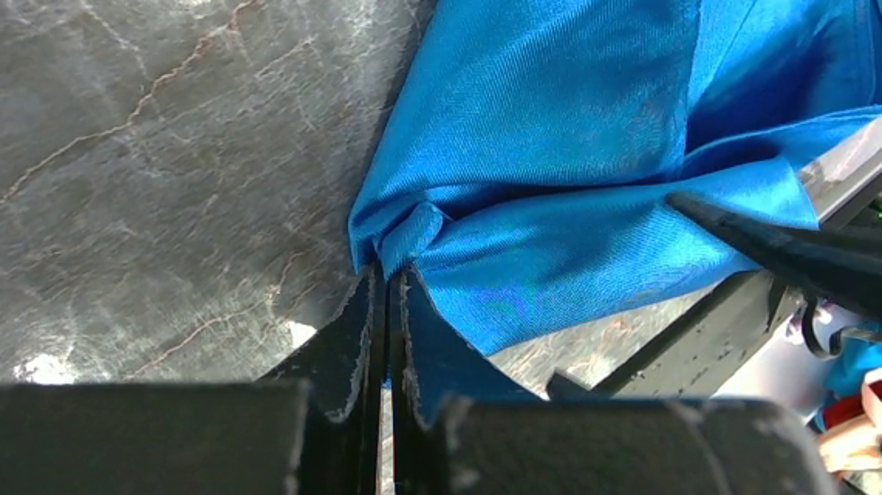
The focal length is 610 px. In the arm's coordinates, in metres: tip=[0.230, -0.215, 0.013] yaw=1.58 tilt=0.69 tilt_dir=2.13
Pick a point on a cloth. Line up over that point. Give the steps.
Cloth: at (656, 13)
Spot straight below the gripper: (372, 261)
Gap right in the image ≈ 0.080 m
Gap up in the image ≈ 0.054 m
Image right, in the arm's axes = (cos(yaw), sin(yaw)) = (cos(1.58), sin(1.58)) = (-0.009, 1.000)
Image up, in the arm's axes = (-sin(yaw), cos(yaw)) = (-1.000, -0.009)
Move = gap right · image right + gap up · image up = 0.080 · (-0.009, 1.000) + 0.054 · (-1.000, -0.009) = (-0.055, 0.080) m
Target = tip + move = (0.230, -0.215) + (-0.055, 0.080) = (0.175, -0.135) m
Length of the move = √((-0.055)² + 0.080²) = 0.097 m
Already lined up (within 0.02 m)? 0.097 ≥ 0.02, so no
